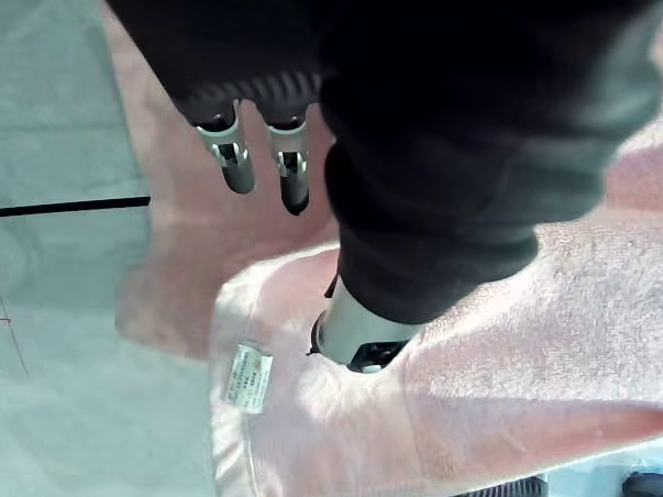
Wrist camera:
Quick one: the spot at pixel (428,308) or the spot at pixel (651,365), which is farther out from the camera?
It would be the spot at pixel (651,365).
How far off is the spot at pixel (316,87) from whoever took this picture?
Somewhere near 8.0 cm.
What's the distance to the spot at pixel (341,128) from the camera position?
6.2 cm from the camera.
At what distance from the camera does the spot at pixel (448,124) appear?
Close to 5.1 cm.
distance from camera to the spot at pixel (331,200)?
The camera is 7.2 cm from the spot at pixel (331,200).
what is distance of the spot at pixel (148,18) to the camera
Roughly 7.0 cm from the viewpoint.
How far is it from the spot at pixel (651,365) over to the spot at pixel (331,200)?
23.3 cm
